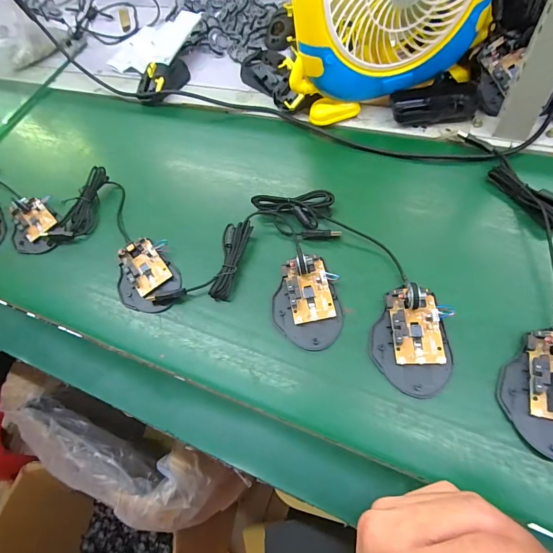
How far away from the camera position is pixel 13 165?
588mm

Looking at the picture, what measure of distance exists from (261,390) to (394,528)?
0.627 feet

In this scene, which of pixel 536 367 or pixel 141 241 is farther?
pixel 141 241

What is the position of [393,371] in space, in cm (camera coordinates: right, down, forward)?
(11.2, 9.1, 34.2)

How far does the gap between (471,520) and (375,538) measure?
4.7 centimetres

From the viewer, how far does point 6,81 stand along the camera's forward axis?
74.3 centimetres

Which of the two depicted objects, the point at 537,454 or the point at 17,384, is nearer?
the point at 537,454

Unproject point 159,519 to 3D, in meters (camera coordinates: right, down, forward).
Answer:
(-0.168, 0.348, 0.505)

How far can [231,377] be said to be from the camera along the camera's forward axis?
1.198 ft

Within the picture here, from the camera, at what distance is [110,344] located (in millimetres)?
412

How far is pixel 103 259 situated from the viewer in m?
0.468

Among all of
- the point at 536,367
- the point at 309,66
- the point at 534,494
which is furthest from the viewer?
the point at 309,66

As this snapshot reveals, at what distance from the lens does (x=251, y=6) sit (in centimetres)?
66.5

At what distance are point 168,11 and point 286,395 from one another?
31.39 inches

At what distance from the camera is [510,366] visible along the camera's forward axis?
0.329m

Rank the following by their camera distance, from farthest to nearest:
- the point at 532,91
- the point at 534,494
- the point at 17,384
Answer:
the point at 17,384 > the point at 532,91 > the point at 534,494

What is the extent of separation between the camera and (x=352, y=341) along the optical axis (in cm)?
36.3

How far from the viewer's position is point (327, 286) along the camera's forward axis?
38.8cm

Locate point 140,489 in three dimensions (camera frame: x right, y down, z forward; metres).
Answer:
(-0.208, 0.327, 0.542)

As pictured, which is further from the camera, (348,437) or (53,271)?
(53,271)

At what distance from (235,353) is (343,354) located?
11.3 cm

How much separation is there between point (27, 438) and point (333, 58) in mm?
731

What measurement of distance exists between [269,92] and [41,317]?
46.0 cm
